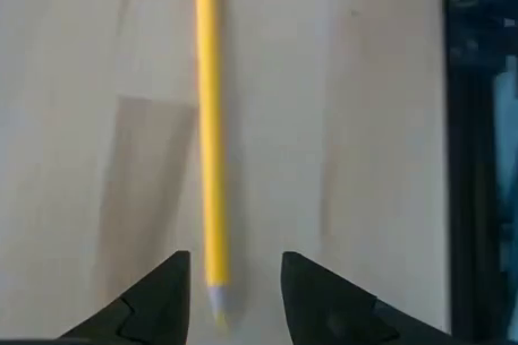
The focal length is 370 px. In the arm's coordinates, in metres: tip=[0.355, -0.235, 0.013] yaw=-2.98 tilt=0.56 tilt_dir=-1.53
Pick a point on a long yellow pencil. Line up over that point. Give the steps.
Long yellow pencil: at (209, 147)
Spot straight below the gripper: (232, 273)
Error right in the picture ~ -0.008 m
Error up in the picture ~ 0.048 m
Picture right, in the arm's axes = (cos(yaw), sin(yaw)) = (cos(-2.98), sin(-2.98)) = (-0.987, -0.161)
Picture up, in the arm's axes = (-sin(yaw), cos(yaw)) = (0.161, -0.987)
Move = error right * picture right + error up * picture up = -0.008 * (-0.987, -0.161) + 0.048 * (0.161, -0.987) = (0.016, -0.046) m
Goal = tip + move = (0.355, -0.235) + (0.016, -0.046) = (0.371, -0.281) m
Distance to move = sqrt(0.016**2 + (-0.046)**2) = 0.049 m
Lined up already (within 0.02 m)? 0.049 >= 0.02, so no
